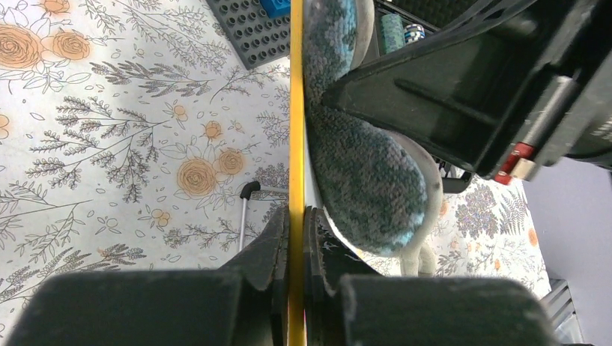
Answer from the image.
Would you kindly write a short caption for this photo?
A gripper's view of assorted items on a flower-patterned tablecloth.

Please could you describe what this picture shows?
Black gripper parts and a yellow strip appear in front of a floral cloth, with a grey studded plate, a fuzzy grey-blue object with a pale rim, and a thin tool with a black end.

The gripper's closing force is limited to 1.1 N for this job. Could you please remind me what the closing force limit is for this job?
The closing force limit for this job is 1.1 N.

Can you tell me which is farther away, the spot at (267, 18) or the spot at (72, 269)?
The spot at (267, 18).

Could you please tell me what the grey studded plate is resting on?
The grey studded plate is resting on a white cloth with a floral pattern.

